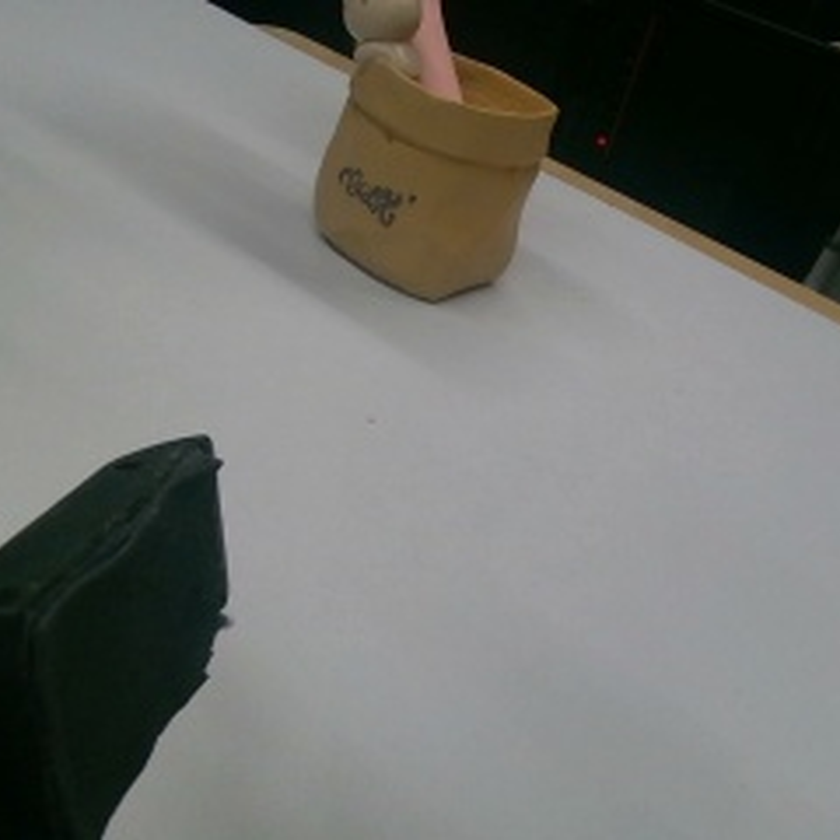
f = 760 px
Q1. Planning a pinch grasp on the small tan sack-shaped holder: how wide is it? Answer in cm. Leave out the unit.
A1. 7.8

